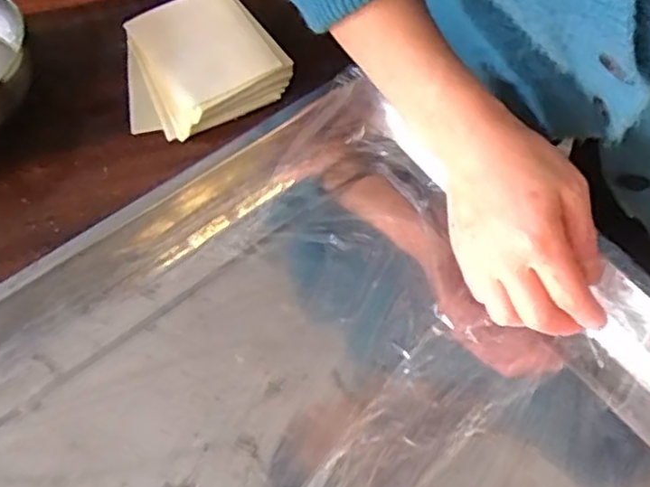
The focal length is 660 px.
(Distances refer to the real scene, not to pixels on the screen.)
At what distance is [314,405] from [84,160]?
9.74 inches

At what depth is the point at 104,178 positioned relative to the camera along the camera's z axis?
1.561 feet

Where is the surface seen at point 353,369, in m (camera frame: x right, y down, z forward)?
(0.016, 0.074, 0.408)

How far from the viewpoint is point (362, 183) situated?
46.6cm

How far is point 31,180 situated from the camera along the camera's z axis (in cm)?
47.6

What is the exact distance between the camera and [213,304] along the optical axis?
431mm

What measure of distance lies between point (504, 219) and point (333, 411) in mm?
149

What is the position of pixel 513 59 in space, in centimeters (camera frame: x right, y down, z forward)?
(13.2, -13.0, 44.7)

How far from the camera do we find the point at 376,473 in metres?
0.38

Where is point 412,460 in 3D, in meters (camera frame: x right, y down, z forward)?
(0.048, 0.116, 0.380)

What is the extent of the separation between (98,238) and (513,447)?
27.0 centimetres

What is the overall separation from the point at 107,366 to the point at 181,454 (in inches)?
2.83

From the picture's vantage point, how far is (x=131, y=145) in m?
0.49

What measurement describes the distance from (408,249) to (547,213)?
0.12 metres

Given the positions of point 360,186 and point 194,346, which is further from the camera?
point 360,186

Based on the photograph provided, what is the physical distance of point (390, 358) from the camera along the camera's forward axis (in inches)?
16.17

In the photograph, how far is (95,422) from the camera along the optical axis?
40.1cm

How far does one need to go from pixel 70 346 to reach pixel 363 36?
262mm

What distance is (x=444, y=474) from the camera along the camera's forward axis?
14.83 inches

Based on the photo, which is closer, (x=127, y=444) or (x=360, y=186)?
(x=127, y=444)

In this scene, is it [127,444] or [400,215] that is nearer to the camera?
[127,444]
